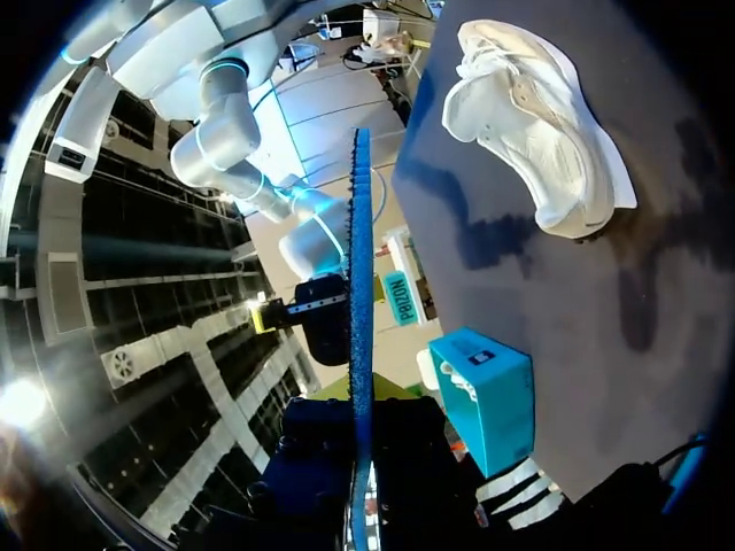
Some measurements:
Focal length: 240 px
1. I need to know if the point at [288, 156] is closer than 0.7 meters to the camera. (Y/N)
N.
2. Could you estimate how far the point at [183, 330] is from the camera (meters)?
Looking through the camera, the point at [183, 330] is about 4.05 meters away.
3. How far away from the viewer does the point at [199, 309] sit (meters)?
The camera's distance to the point at [199, 309] comes out to 4.66 meters.
